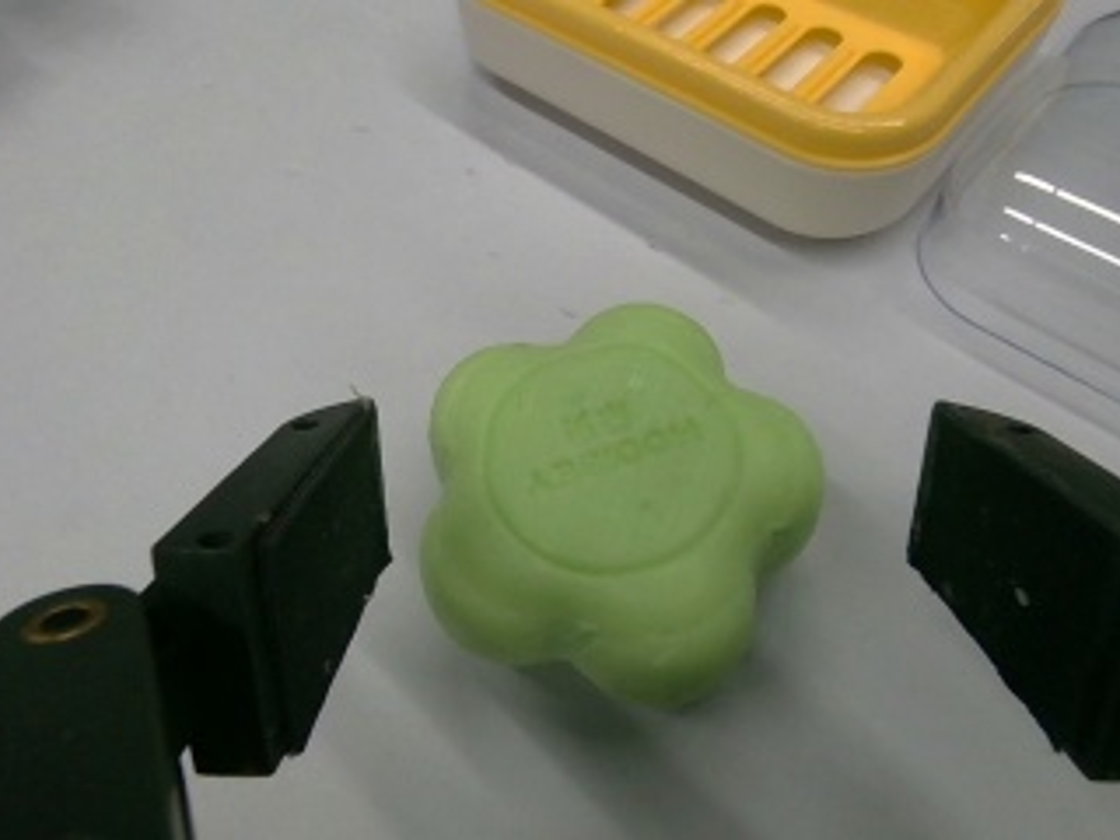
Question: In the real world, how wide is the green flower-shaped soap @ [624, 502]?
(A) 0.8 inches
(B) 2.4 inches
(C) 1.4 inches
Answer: B

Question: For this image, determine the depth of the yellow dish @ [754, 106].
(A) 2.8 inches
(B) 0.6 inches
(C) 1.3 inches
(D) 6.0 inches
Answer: D

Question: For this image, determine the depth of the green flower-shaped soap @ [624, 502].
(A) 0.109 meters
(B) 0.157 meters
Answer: A

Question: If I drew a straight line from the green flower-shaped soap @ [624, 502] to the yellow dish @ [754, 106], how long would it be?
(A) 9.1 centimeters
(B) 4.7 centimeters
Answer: A

